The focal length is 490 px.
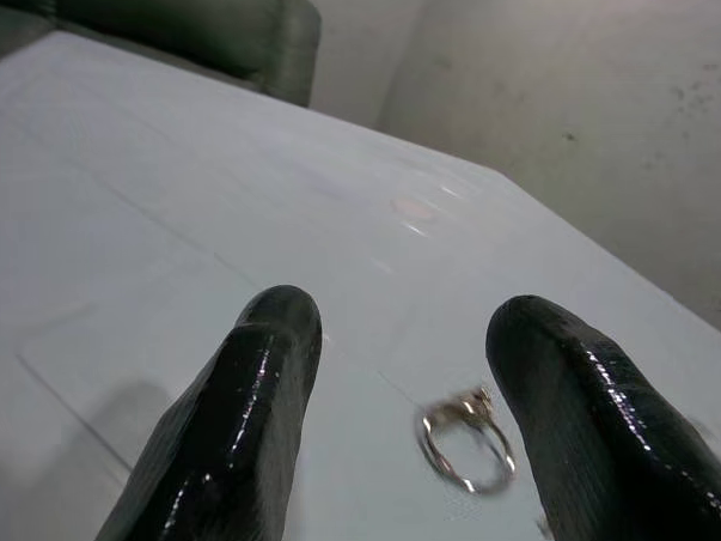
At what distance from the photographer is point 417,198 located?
0.569 metres

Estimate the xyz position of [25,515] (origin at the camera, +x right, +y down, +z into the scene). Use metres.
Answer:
(-0.085, 0.062, 0.126)

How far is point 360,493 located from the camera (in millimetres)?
170

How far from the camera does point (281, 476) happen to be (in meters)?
0.072

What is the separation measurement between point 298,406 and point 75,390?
4.57 inches

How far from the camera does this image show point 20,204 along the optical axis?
0.818ft

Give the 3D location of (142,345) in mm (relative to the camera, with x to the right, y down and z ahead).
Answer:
(-85, 29, 193)

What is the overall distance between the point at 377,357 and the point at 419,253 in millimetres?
173

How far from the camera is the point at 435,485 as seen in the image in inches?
7.31

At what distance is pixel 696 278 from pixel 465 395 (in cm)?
78.3

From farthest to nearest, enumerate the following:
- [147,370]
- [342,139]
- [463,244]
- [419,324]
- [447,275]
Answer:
[342,139], [463,244], [447,275], [419,324], [147,370]

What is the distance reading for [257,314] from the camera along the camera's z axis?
88 mm

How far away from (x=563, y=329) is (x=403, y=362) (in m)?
0.173

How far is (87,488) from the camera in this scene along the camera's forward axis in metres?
0.137

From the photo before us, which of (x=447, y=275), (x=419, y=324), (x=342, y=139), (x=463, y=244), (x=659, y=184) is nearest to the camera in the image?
(x=419, y=324)

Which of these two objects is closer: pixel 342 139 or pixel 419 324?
pixel 419 324

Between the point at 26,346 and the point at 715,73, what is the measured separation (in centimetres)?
104.4

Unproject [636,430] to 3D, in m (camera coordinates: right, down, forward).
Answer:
(0.035, 0.020, 0.060)

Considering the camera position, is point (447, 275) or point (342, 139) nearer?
point (447, 275)

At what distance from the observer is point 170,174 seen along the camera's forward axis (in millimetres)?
356

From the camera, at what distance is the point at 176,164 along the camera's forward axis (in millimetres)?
375

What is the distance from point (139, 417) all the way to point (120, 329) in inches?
1.84
